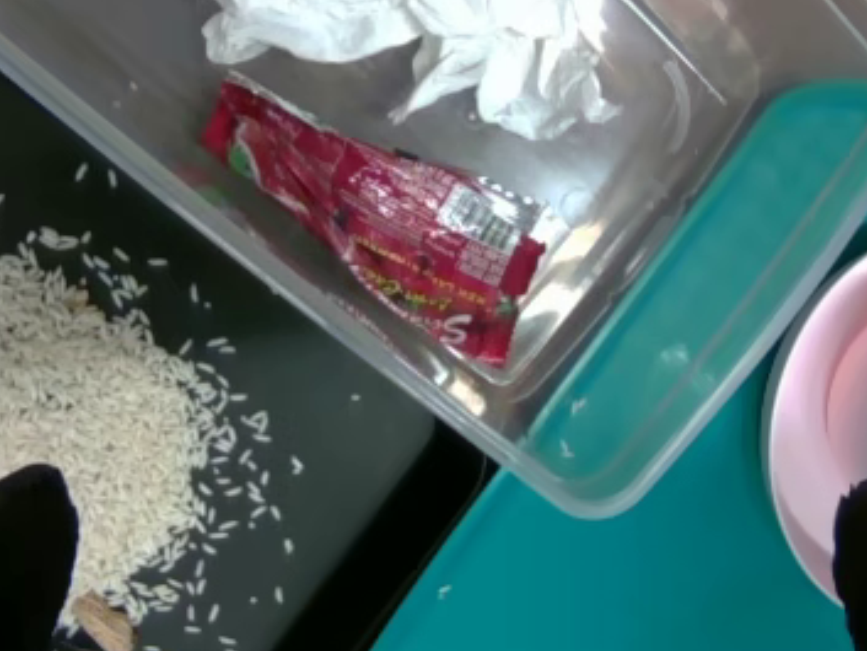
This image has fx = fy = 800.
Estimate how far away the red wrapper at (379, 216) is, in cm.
29.2
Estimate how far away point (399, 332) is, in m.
0.29
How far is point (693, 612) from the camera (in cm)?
35.9
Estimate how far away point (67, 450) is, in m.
0.29
